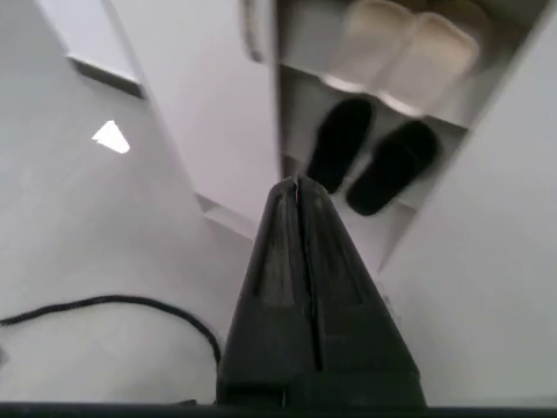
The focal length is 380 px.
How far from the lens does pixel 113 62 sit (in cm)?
106.9

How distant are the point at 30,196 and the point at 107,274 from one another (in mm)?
395

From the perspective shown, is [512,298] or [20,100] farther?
[20,100]

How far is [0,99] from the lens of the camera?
4.429ft

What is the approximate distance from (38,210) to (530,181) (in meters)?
1.271

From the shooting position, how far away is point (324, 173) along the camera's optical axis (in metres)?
0.745

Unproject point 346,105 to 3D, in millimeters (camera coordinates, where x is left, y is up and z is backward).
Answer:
(-134, 207, -755)

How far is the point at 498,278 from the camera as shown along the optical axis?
483 millimetres

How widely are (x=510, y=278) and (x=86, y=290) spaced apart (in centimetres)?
102.3

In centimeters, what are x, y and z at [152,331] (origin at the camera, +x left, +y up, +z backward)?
(33.7, -32.7, -100.4)

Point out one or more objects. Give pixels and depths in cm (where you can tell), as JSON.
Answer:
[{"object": "black cable", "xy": [74, 305]}, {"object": "black slippers", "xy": [393, 168], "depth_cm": 71.8}]

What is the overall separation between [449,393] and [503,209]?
432 mm

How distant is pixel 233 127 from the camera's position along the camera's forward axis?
64.9cm

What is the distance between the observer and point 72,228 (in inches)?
44.73

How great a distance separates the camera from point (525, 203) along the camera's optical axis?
0.412 meters

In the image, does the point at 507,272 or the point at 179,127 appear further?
the point at 179,127

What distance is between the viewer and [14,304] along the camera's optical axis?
103.9 centimetres

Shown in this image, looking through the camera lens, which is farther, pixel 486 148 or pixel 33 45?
pixel 33 45
